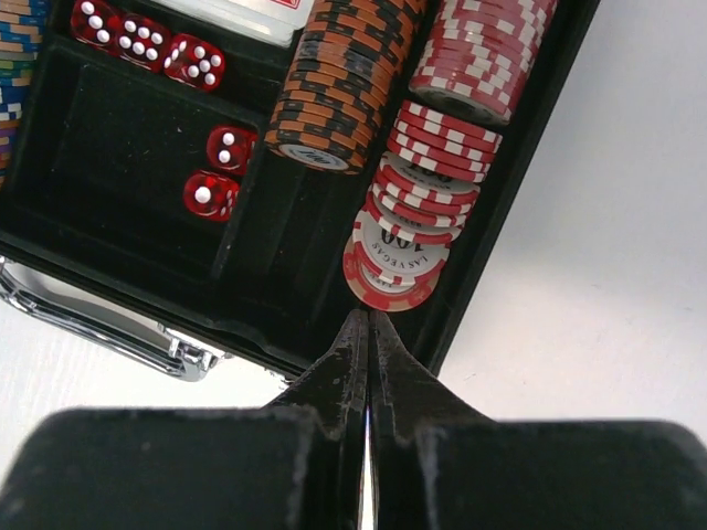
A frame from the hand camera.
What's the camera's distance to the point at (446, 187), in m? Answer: 0.175
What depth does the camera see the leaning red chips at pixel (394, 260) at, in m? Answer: 0.185
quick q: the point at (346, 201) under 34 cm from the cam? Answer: Yes
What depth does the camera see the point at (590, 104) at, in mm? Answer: 200
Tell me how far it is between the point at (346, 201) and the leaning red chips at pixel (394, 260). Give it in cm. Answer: 3.7
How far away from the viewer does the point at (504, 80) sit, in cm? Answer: 16.1
